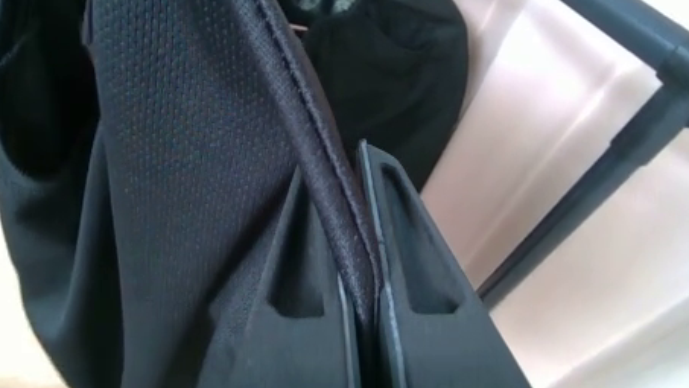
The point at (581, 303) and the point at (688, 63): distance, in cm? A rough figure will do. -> 51cm or so.
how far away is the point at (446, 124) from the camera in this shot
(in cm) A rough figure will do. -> Maybe 66cm.
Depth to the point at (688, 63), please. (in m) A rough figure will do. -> 0.24m from the camera.
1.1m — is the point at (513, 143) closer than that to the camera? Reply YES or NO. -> YES
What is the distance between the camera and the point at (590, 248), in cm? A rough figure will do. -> Looks like 64cm.
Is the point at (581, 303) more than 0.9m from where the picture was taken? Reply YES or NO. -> NO
